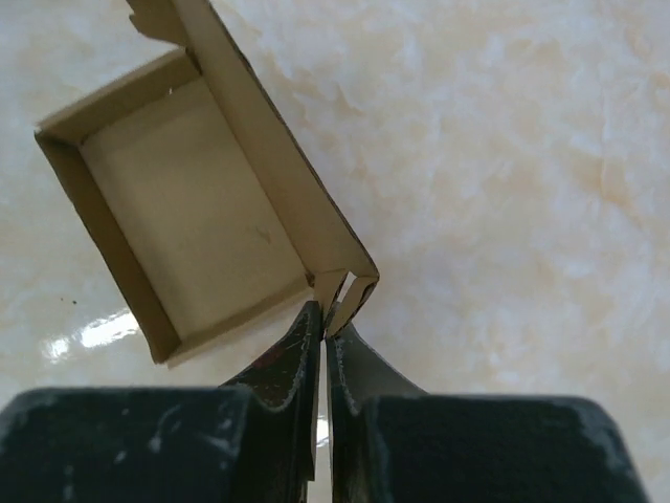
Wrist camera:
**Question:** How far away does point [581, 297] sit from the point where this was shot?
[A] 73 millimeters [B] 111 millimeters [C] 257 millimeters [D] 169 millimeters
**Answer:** [C] 257 millimeters

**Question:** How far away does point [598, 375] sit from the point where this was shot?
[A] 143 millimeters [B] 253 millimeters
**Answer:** [B] 253 millimeters

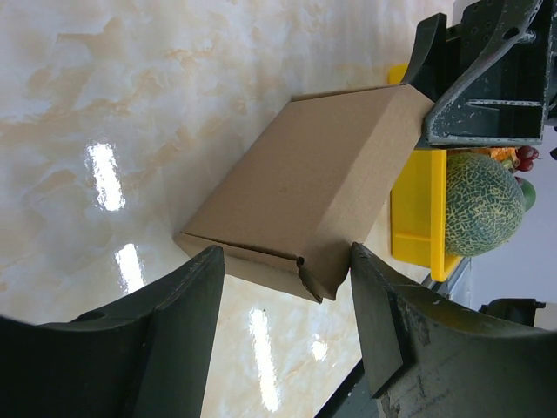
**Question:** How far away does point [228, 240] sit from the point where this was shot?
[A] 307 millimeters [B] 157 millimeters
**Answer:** [B] 157 millimeters

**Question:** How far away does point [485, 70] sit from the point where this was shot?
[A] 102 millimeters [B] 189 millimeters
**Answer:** [B] 189 millimeters

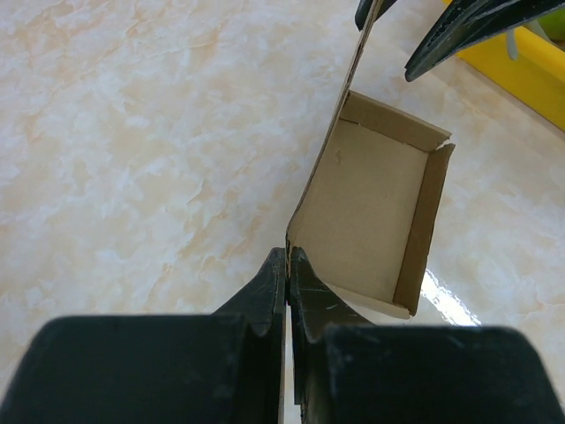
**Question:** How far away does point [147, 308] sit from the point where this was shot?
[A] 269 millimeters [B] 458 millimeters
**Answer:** [A] 269 millimeters

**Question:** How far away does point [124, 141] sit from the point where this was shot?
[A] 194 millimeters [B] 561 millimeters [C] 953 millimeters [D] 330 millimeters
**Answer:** [D] 330 millimeters

